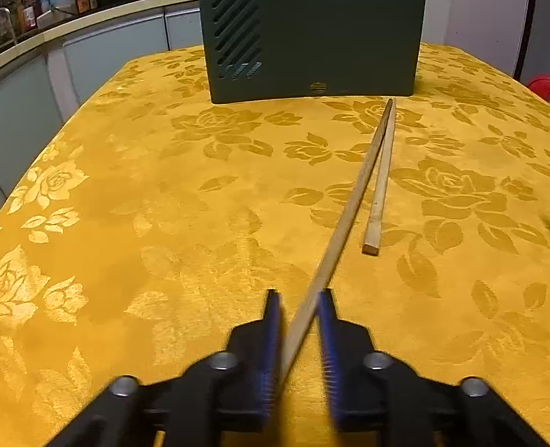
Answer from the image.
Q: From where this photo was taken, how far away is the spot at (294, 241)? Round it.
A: 0.16 meters
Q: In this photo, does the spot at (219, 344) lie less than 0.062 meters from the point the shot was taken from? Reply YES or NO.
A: NO
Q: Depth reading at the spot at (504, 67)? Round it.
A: 0.72 meters
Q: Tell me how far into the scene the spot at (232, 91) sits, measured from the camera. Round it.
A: 0.29 meters
